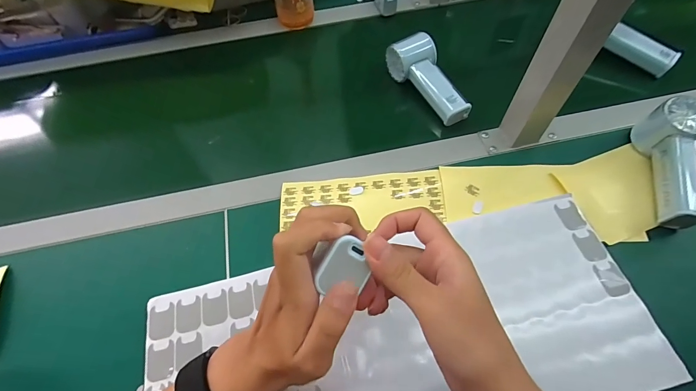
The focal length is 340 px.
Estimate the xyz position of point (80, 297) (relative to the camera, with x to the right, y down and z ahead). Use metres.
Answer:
(-0.306, 0.117, 0.392)

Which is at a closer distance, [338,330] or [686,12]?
[338,330]

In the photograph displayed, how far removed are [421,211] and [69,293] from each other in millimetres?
412

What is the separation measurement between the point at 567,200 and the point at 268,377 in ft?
1.181

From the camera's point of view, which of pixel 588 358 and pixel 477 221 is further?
pixel 477 221

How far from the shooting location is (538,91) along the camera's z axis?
1.241 ft

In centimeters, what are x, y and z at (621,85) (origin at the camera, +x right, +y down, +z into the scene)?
(43.5, -17.6, 54.5)

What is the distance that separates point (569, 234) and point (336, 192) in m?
0.263

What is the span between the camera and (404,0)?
62.9cm

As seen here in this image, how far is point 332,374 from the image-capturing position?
0.310 metres

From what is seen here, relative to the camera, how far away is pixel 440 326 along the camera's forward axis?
192 millimetres

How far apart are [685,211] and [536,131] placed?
16.7 cm

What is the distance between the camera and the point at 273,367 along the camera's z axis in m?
0.222

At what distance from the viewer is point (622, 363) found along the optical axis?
11.99 inches

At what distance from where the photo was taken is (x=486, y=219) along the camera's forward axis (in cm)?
38.5

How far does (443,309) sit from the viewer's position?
0.632 feet

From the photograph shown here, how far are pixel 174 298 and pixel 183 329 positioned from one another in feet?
0.113

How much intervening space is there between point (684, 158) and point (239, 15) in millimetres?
688

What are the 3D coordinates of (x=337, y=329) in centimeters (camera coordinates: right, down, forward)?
(-0.6, 7.8, 19.9)

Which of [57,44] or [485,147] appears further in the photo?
[57,44]

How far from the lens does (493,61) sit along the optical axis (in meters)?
0.739

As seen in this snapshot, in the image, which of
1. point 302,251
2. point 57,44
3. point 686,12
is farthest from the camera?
point 686,12

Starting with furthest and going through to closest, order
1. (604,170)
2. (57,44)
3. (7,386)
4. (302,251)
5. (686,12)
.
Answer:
(686,12), (57,44), (604,170), (7,386), (302,251)
